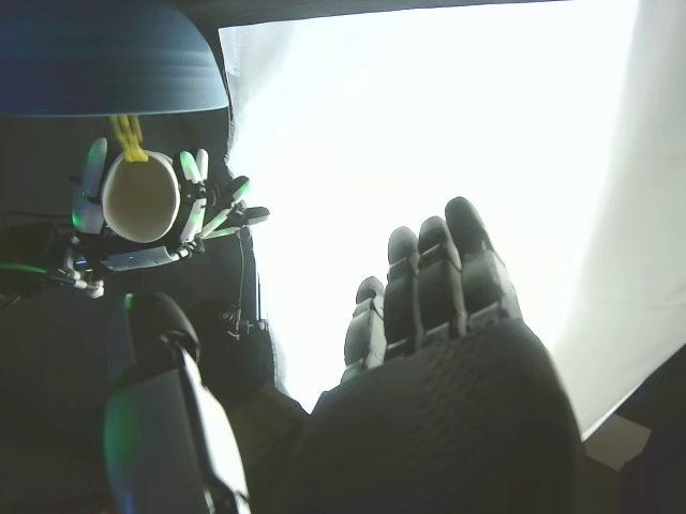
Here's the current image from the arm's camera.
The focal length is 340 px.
Pixel (637, 131) — depth? Reply in plain English.
Measured from the camera, pixel (637, 131) is 0.178 meters away.
Pixel (23, 383) — depth? Reply in plain English.
Measured from the camera, pixel (23, 383) is 0.629 meters away.
Pixel (210, 313) — depth? Reply in plain English.
Measured from the camera, pixel (210, 313) is 0.636 meters away.
Pixel (143, 82) — depth? Reply in plain English.
Measured from the camera, pixel (143, 82) is 0.191 meters away.
Pixel (657, 103) — depth? Reply in plain English.
Measured from the camera, pixel (657, 103) is 0.167 meters away.
Pixel (253, 58) — depth? Reply in plain English.
Measured from the camera, pixel (253, 58) is 0.394 meters away.
How far are pixel (23, 383) and pixel (657, 103) from each other? Reply in plain English.
The segment joining pixel (23, 383) and pixel (657, 103) has a length of 1.003 meters.
